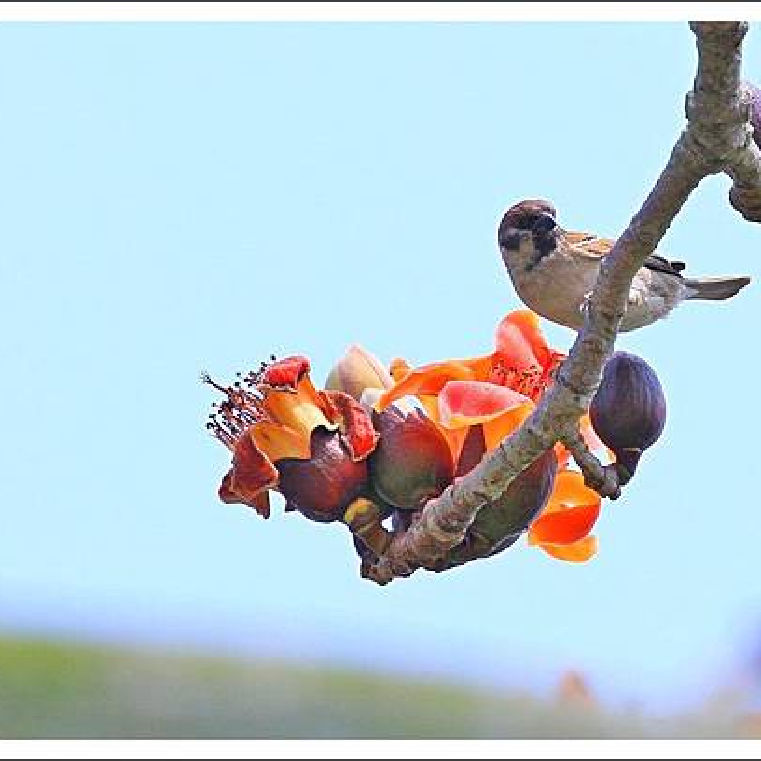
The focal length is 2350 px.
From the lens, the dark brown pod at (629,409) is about 116 centimeters away.
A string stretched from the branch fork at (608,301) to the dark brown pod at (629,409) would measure 10 centimeters.
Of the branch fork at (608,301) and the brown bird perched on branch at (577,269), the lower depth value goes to the branch fork.
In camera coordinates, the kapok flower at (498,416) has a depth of 115 centimeters.
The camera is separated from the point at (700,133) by 99 centimeters.
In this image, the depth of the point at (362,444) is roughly 120 centimeters.
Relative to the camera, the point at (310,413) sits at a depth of 119 centimeters.
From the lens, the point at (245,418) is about 120 centimeters away.
